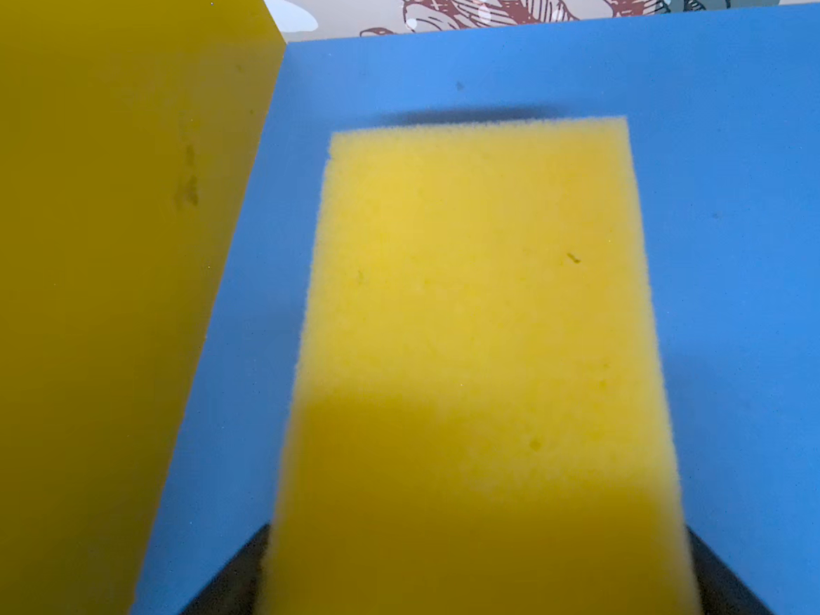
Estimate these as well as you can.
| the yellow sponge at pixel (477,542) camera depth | 3.0 inches |
